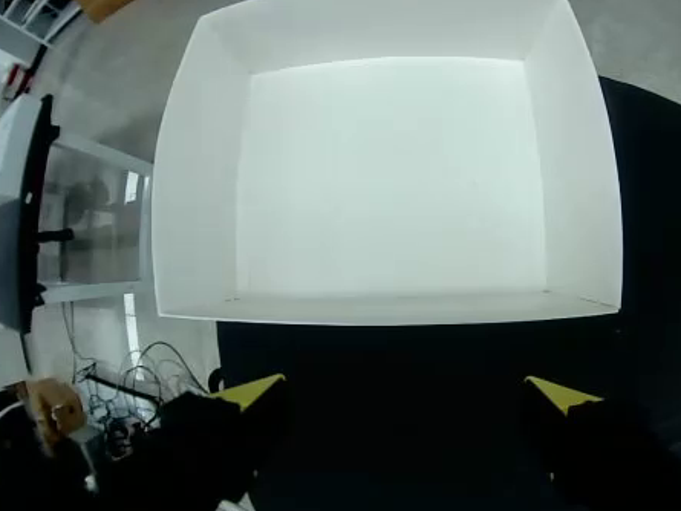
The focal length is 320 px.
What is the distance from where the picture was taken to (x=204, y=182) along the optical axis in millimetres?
316

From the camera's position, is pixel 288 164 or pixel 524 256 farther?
pixel 288 164

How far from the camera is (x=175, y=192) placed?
0.271 m

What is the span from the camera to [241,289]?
0.376 meters

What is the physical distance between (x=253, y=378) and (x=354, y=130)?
32.2 cm

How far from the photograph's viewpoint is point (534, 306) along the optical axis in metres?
0.221

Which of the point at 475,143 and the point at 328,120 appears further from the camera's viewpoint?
the point at 328,120

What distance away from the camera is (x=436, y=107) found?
0.337 m

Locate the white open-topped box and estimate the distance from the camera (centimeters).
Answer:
(198, 185), 30.6 centimeters

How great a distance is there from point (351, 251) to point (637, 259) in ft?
1.213

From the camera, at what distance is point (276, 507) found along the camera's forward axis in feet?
1.223

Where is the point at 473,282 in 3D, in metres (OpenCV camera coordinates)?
(0.143, 0.029, 0.325)

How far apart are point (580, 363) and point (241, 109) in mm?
537

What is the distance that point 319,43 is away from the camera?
0.332 m

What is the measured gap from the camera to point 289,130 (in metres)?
0.372

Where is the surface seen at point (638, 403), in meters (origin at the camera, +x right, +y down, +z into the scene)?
(0.408, 0.213, 0.269)

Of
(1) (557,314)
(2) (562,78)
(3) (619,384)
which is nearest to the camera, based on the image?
(1) (557,314)

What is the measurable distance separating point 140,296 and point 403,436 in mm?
1494
